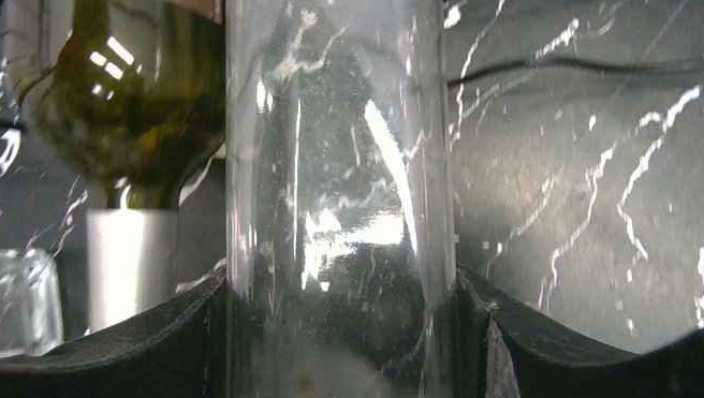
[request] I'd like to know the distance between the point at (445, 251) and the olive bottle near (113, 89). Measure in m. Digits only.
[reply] 0.116
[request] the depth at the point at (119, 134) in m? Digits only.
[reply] 0.155
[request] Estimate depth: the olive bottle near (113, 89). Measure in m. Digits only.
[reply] 0.152
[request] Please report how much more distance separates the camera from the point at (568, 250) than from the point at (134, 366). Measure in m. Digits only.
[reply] 0.108
